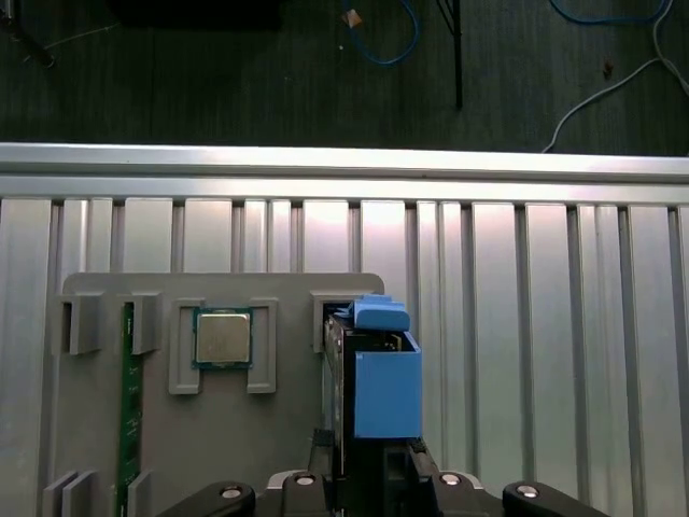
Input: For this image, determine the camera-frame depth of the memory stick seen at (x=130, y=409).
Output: Roughly 25.0 cm.
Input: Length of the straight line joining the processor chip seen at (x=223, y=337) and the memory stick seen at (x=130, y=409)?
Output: That's roughly 6.8 cm.
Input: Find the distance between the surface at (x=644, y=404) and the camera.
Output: The depth is 30.0 cm.
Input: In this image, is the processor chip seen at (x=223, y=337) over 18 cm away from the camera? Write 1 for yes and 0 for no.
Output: 1
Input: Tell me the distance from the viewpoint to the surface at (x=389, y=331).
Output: 13.4 cm, roughly.
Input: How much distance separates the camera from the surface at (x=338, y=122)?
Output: Looks like 114.4 cm.
